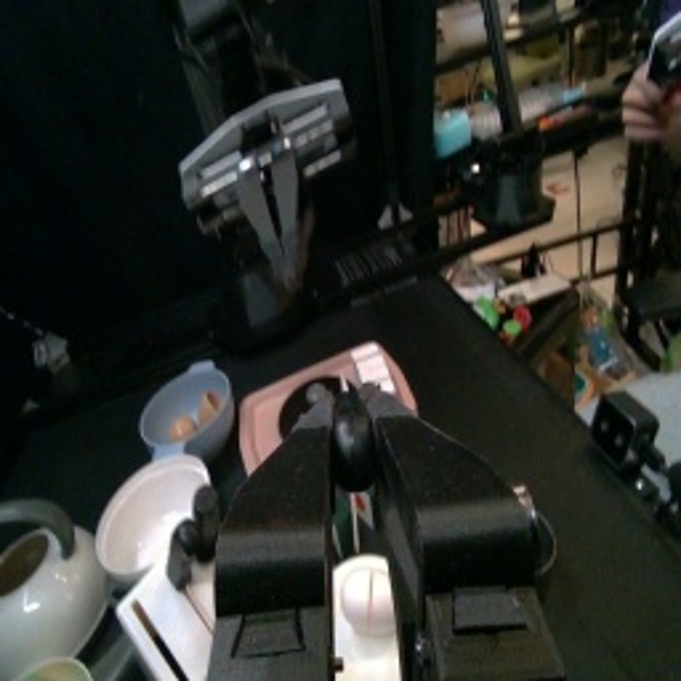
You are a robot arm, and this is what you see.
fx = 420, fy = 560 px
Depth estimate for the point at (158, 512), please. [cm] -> 45.4 centimeters.
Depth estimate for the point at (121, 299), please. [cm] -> 77.4 centimeters.
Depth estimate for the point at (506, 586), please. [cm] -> 7.2 centimeters.
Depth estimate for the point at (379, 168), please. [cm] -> 82.8 centimeters.
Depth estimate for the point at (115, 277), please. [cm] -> 75.7 centimeters.
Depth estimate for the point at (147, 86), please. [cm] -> 66.2 centimeters.
